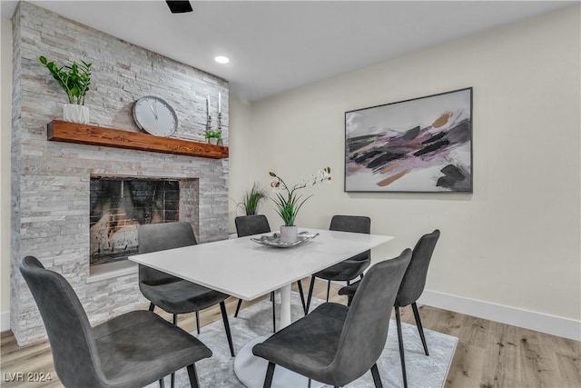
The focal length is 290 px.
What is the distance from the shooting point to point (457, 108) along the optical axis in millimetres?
2623

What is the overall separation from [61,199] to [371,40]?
118 inches

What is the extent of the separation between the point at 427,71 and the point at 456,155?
0.90 metres

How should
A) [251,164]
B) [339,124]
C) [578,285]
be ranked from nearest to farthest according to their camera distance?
[578,285]
[339,124]
[251,164]

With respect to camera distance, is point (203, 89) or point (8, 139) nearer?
point (8, 139)

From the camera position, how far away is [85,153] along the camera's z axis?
2441mm

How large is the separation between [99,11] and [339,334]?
2861 millimetres

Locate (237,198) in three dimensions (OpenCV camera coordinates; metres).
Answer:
(-0.78, 0.07, 4.18)

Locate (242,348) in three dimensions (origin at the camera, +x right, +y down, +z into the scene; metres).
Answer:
(-0.32, 1.05, 1.95)

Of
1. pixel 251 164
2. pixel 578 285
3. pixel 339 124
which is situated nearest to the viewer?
pixel 578 285

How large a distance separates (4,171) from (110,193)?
82cm

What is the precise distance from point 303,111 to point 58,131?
2.58 metres

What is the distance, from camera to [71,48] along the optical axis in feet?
7.79

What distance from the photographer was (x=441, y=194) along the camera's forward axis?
272 cm

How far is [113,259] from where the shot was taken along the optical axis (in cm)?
304

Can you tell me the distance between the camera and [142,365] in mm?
1015

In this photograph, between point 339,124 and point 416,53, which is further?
point 339,124

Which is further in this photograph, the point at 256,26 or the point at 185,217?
the point at 185,217

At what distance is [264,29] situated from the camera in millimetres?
2477

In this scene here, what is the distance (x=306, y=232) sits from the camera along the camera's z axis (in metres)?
2.36

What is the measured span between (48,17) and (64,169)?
47.0 inches

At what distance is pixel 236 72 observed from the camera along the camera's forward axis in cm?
334

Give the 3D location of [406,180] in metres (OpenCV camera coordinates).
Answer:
(1.17, -0.14, 2.90)
